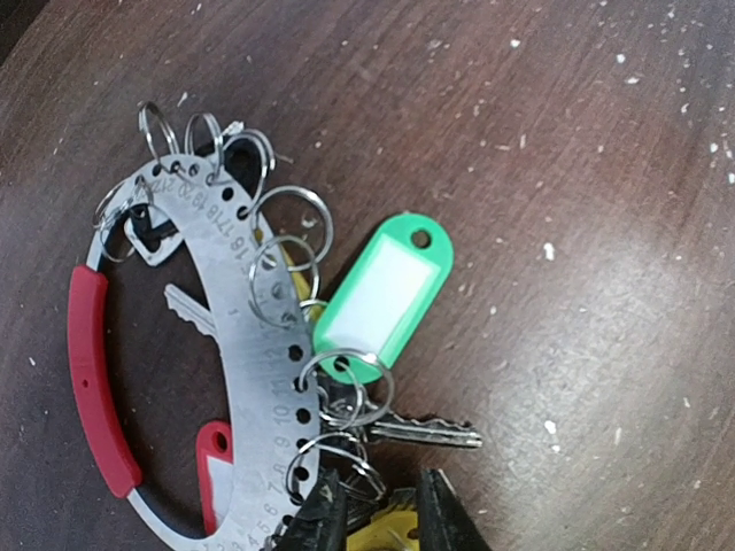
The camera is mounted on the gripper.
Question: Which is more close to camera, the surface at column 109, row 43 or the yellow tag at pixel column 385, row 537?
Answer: The yellow tag at pixel column 385, row 537.

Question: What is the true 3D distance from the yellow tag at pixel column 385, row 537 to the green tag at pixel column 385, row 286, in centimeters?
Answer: About 7.4 centimeters.

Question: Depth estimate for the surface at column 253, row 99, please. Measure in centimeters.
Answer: About 11.2 centimeters.

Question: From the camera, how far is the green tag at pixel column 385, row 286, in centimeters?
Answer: About 9.9 centimeters.

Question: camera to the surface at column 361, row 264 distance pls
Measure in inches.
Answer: About 4.0 inches.

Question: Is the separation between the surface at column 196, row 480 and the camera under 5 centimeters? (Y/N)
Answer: N.

